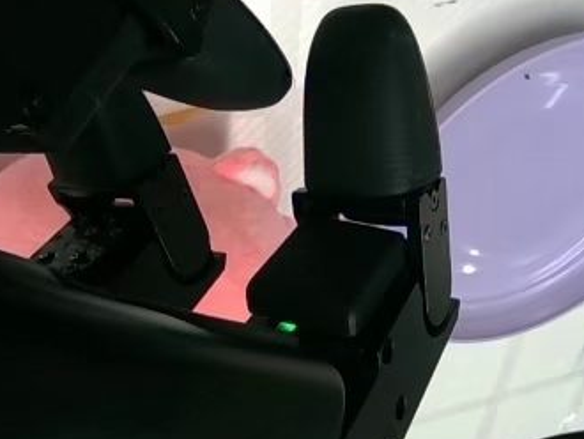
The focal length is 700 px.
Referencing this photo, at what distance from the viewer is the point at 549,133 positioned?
34.3cm

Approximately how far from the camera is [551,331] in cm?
46.9

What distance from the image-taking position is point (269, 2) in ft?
0.858

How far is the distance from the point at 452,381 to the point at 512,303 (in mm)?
89

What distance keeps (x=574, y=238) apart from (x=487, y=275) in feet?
0.196

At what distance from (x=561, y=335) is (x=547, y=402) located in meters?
0.085

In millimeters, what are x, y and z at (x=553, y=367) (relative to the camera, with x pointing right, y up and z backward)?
(193, -110, -502)

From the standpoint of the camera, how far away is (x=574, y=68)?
1.033 ft

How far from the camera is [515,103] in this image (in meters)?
0.323

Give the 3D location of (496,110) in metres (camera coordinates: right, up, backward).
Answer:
(0.096, 0.051, -0.321)

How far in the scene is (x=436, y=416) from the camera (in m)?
0.490

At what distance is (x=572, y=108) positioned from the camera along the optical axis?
1.101ft

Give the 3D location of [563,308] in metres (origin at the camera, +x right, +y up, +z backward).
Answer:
(0.165, -0.054, -0.411)

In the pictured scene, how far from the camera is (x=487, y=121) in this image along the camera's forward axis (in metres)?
0.323

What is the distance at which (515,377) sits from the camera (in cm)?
49.4
